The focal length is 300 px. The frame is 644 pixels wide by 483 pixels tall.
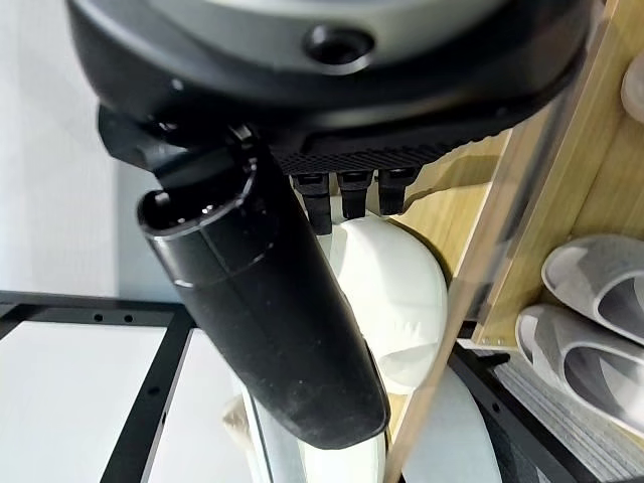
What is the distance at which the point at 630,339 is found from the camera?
13.54 inches

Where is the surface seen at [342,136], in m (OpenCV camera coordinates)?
(0.004, -0.020, 0.055)

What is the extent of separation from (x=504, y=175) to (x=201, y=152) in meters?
0.13

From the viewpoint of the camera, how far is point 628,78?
0.38 metres

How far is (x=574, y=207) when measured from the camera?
452 millimetres

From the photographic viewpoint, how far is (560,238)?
0.47 meters

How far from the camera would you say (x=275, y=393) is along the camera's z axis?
7.2cm

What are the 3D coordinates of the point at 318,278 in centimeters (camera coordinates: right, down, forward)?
(-0.1, 0.6, 6.8)

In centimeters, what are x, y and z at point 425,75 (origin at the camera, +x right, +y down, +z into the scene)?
(1.5, -2.5, 4.5)

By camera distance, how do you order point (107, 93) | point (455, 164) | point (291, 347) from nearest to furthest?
1. point (107, 93)
2. point (291, 347)
3. point (455, 164)

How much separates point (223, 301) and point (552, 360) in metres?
0.49

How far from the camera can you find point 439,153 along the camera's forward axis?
2.60 inches

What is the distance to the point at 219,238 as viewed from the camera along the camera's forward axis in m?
0.06

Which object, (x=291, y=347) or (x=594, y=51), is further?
(x=594, y=51)

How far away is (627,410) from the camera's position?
33.9 cm

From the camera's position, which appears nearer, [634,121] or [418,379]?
[418,379]

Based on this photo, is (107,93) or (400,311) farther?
(400,311)

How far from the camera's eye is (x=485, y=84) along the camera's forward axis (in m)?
0.05

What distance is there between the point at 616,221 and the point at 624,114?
144mm

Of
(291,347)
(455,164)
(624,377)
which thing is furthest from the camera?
(624,377)

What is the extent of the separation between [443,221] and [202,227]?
0.13 m

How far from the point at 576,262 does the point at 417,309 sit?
41.4 centimetres

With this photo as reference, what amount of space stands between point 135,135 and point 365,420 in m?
0.09
